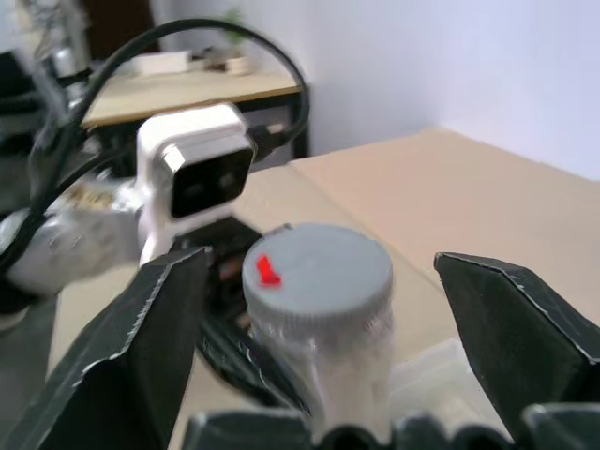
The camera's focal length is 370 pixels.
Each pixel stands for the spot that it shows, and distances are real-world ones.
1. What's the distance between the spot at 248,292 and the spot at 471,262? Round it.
Approximately 7 centimeters.
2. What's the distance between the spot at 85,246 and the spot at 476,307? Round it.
Somewhere around 24 centimeters.
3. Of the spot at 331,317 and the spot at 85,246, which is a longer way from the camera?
I think the spot at 85,246.
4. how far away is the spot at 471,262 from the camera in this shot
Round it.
The camera is 9 centimeters from the spot at 471,262.
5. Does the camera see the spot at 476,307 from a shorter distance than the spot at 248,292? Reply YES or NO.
YES
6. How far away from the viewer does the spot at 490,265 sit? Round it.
8 centimeters from the camera.
